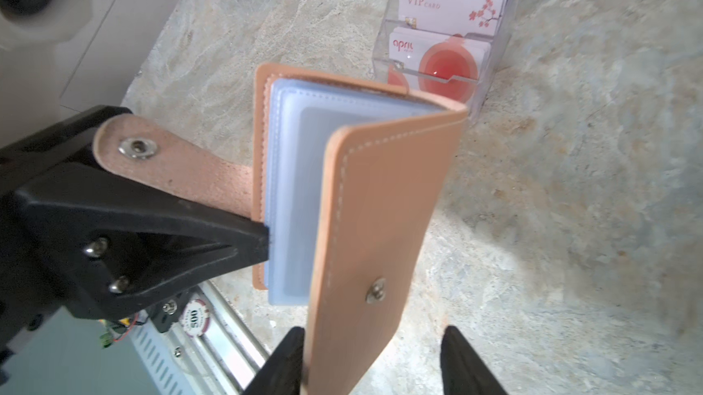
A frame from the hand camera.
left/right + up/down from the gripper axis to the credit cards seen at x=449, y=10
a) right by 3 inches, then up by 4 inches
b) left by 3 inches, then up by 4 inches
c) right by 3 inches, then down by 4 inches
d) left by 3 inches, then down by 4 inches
a) right by 3 inches, then up by 4 inches
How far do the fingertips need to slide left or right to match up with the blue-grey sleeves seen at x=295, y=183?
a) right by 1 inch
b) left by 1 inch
b) left by 1 inch
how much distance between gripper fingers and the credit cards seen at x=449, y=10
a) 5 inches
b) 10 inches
b) 10 inches
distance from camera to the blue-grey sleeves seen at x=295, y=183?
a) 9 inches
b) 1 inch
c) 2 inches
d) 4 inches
d) 4 inches
